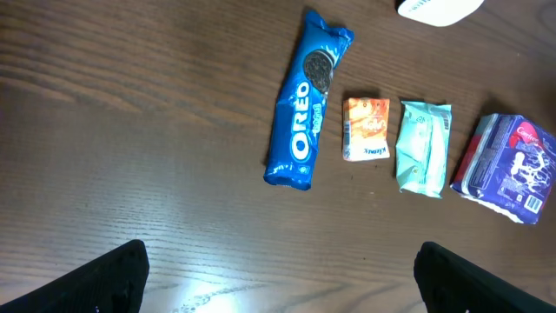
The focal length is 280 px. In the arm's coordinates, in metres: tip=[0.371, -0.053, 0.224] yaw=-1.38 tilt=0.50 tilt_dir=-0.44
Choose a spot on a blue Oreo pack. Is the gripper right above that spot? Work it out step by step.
Blue Oreo pack: at (325, 43)
Going straight down, the gripper lands at: (215, 175)
Offset right in the picture ~ 0.115 m
Offset up in the picture ~ 0.146 m
Picture right, in the arm's axes = (cos(yaw), sin(yaw)) = (cos(-1.38), sin(-1.38)) = (0.190, -0.982)
Picture up, in the arm's axes = (-sin(yaw), cos(yaw)) = (0.982, 0.190)
Move = offset right * picture right + offset up * picture up = 0.115 * (0.190, -0.982) + 0.146 * (0.982, 0.190) = (0.165, -0.085) m
New position = tip + move = (0.371, -0.053) + (0.165, -0.085) = (0.536, -0.138) m
Length of the move = sqrt(0.165**2 + (-0.085)**2) = 0.186 m
Lined up (within 0.02 m)? 0.186 >= 0.02, so no
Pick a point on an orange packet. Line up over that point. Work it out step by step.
Orange packet: at (366, 111)
Going straight down, the gripper lands at: (215, 175)
Offset right in the picture ~ 0.170 m
Offset up in the picture ~ 0.075 m
Picture right, in the arm's axes = (cos(yaw), sin(yaw)) = (cos(-1.38), sin(-1.38)) = (0.190, -0.982)
Picture up, in the arm's axes = (-sin(yaw), cos(yaw)) = (0.982, 0.190)
Move = offset right * picture right + offset up * picture up = 0.170 * (0.190, -0.982) + 0.075 * (0.982, 0.190) = (0.106, -0.153) m
New position = tip + move = (0.371, -0.053) + (0.106, -0.153) = (0.477, -0.206) m
Length of the move = sqrt(0.106**2 + (-0.153)**2) = 0.186 m
Lined up already (within 0.02 m)? 0.186 >= 0.02, so no
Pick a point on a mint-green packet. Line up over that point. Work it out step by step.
Mint-green packet: at (421, 146)
Going straight down, the gripper lands at: (215, 175)
Offset right in the picture ~ 0.255 m
Offset up in the picture ~ 0.035 m
Picture right, in the arm's axes = (cos(yaw), sin(yaw)) = (cos(-1.38), sin(-1.38)) = (0.190, -0.982)
Picture up, in the arm's axes = (-sin(yaw), cos(yaw)) = (0.982, 0.190)
Move = offset right * picture right + offset up * picture up = 0.255 * (0.190, -0.982) + 0.035 * (0.982, 0.190) = (0.083, -0.244) m
New position = tip + move = (0.371, -0.053) + (0.083, -0.244) = (0.454, -0.297) m
Length of the move = sqrt(0.083**2 + (-0.244)**2) = 0.258 m
Lined up already (within 0.02 m)? 0.258 >= 0.02, so no
